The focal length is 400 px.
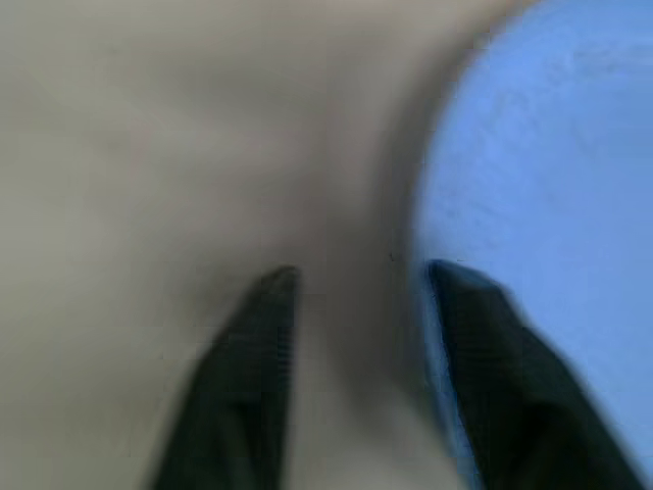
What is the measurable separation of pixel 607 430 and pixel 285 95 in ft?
0.350

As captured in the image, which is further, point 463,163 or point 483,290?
point 463,163

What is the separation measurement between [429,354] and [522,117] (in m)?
0.082

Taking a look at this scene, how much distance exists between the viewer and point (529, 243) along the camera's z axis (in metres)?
0.122

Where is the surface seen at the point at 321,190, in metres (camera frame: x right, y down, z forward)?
(0.000, -0.015, 0.114)

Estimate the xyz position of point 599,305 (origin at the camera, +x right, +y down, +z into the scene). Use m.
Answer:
(0.087, 0.019, 0.125)

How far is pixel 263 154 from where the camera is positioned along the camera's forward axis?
0.113 meters

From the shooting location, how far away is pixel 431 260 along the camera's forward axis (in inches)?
4.45

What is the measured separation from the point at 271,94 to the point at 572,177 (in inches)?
3.92

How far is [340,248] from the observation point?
111 mm

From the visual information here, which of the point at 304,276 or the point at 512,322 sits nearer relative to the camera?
the point at 512,322

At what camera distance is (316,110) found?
11.9 centimetres

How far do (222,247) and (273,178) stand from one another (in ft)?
0.079

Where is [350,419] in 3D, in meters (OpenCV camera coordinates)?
(0.007, 0.041, 0.095)

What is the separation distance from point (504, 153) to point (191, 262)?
3.86 inches

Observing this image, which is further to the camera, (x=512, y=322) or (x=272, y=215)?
(x=272, y=215)

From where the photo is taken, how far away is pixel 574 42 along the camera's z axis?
136 mm

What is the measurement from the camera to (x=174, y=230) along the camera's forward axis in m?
0.103

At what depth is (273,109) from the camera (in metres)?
0.116

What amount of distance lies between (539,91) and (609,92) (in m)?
0.030

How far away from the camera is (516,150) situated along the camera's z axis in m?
0.126
